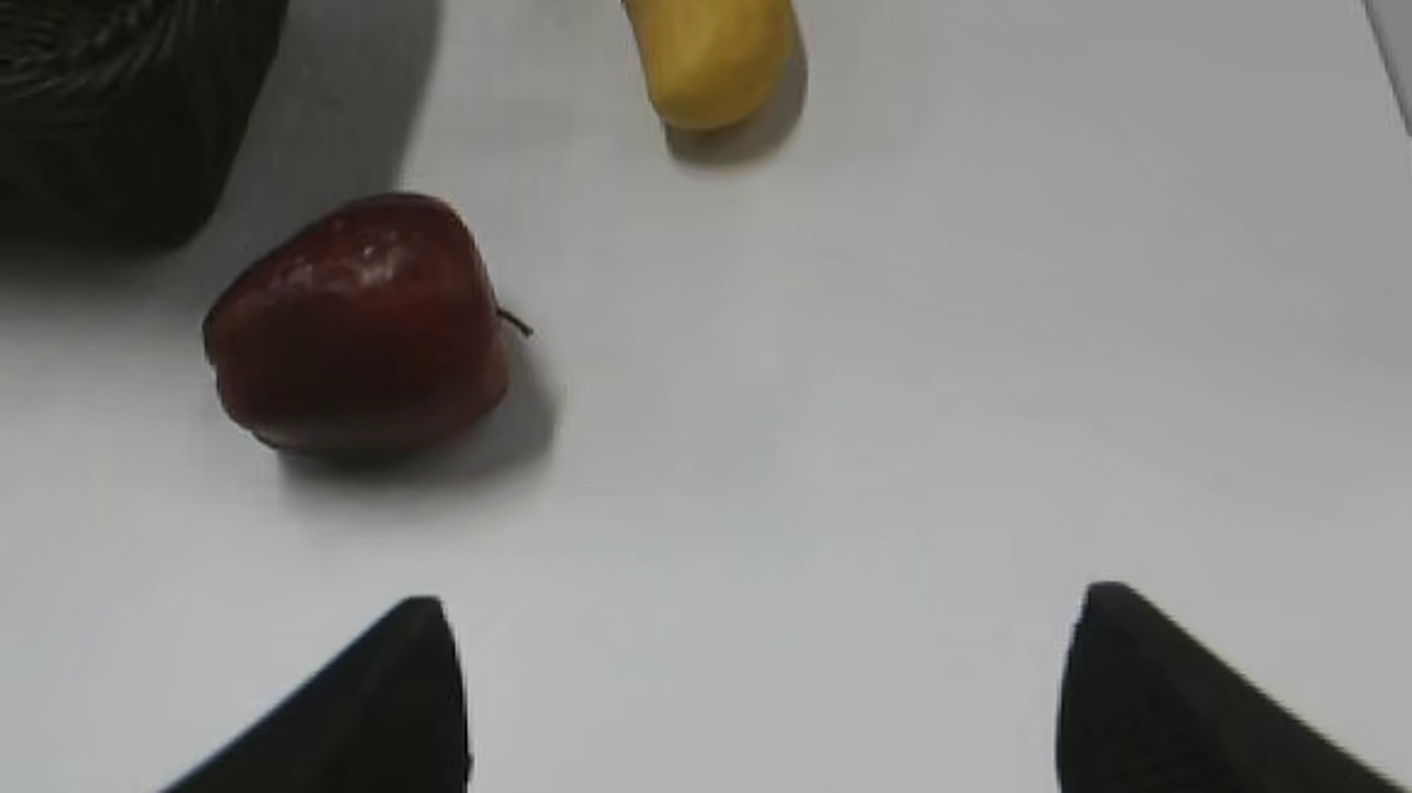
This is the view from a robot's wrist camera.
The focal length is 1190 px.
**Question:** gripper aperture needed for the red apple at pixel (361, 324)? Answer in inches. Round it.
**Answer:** About 3 inches.

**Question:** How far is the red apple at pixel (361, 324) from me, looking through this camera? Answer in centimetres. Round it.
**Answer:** About 31 centimetres.

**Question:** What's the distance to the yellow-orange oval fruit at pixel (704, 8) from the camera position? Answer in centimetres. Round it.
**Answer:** About 39 centimetres.

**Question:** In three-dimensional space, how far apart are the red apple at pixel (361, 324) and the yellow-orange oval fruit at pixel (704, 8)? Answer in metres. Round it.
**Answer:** About 0.16 metres.

